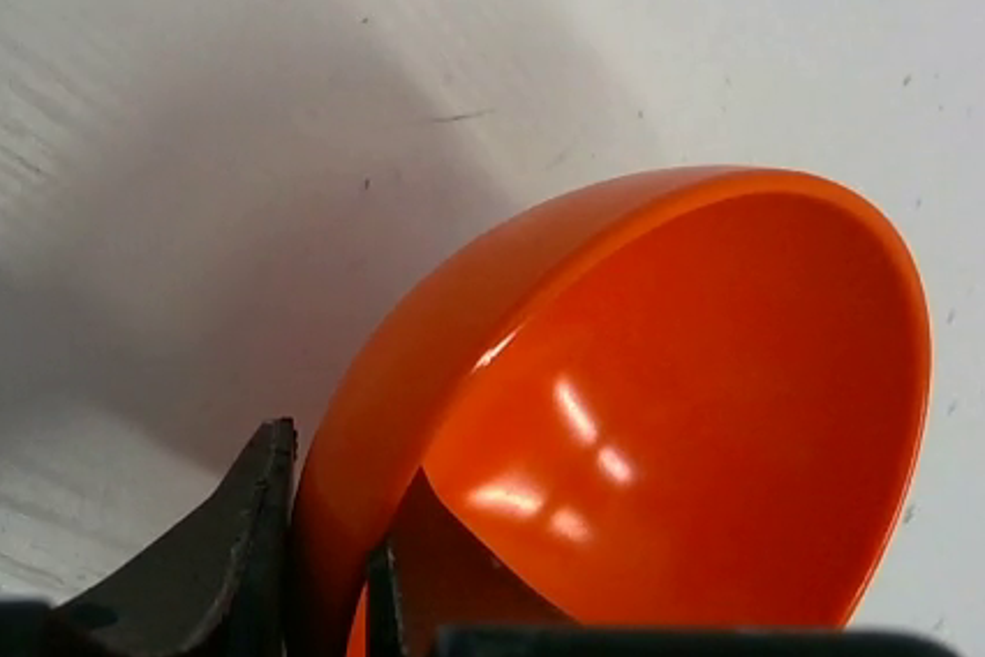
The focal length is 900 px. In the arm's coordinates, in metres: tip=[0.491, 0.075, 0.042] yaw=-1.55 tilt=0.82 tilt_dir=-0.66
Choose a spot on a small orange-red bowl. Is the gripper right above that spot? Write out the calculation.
Small orange-red bowl: pixel (660, 385)
Where the gripper would land: (247, 433)
Error right in the picture ≈ 0.060 m
Error up in the picture ≈ 0.012 m
Picture right, in the arm's axes = (cos(yaw), sin(yaw)) = (cos(-1.55), sin(-1.55)) = (0.021, -1.000)
Picture up, in the arm's axes = (-sin(yaw), cos(yaw)) = (1.000, 0.021)
Move = error right × picture right + error up × picture up = 0.060 × (0.021, -1.000) + 0.012 × (1.000, 0.021) = (0.013, -0.060) m
Goal = tip + move = (0.491, 0.075) + (0.013, -0.060) = (0.504, 0.015) m
Distance to move = √(0.013² + (-0.060)²) = 0.061 m
Lined up (within 0.02 m)? 0.061 ≥ 0.02, so no
